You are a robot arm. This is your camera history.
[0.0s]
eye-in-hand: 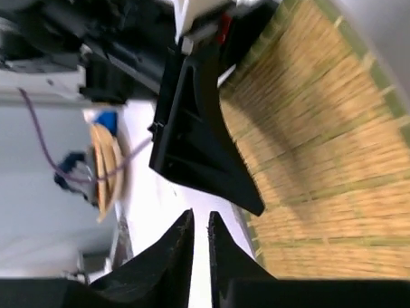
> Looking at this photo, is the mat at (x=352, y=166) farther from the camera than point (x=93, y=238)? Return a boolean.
false
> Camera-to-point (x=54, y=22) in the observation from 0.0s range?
21.4cm
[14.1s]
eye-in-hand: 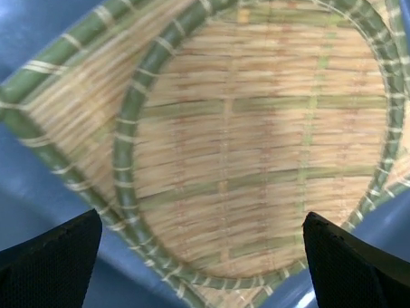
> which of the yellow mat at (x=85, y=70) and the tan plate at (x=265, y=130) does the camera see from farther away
the tan plate
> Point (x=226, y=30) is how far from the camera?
18.0cm
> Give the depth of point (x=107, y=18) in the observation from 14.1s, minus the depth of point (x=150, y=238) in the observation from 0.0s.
-59.3cm
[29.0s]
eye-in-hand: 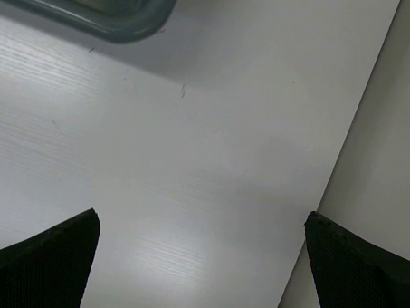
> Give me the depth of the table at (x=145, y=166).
45.7cm
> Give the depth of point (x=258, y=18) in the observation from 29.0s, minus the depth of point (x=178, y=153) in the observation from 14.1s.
26.3cm
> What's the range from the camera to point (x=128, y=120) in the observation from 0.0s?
92.1cm
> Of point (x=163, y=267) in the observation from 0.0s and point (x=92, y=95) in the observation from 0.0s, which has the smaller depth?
point (x=163, y=267) in the observation from 0.0s
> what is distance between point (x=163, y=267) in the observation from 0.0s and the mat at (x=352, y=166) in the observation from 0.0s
16.4cm
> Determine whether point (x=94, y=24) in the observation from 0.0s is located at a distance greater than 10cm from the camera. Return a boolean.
true
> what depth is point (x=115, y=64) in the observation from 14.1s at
16.5cm
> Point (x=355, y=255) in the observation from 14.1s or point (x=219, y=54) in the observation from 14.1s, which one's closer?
point (x=355, y=255) in the observation from 14.1s
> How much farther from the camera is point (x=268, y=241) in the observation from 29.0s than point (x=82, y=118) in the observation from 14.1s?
32.8cm
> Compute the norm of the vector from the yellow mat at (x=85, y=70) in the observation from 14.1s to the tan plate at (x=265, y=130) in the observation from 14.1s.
10.4cm
